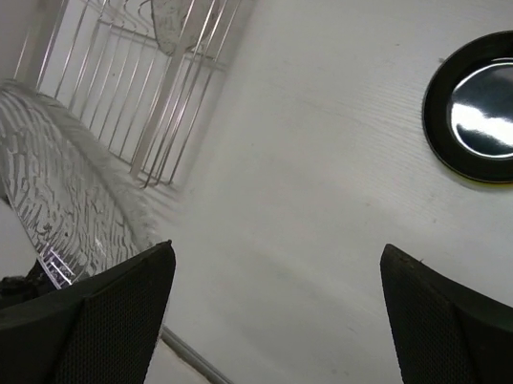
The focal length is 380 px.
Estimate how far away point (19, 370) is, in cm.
6.5
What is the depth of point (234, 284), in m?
0.517
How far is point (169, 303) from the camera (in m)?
0.565
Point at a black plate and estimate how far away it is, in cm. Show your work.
Position in the image: (509, 101)
Endpoints: (509, 32), (509, 181)
Apparent size = 181 − 32 = 149 px
Physical size ≈ 14.6 cm
Distance = focal length × physical size ÷ apparent size = 380 × 14.6 ÷ 149 = 37.2 cm
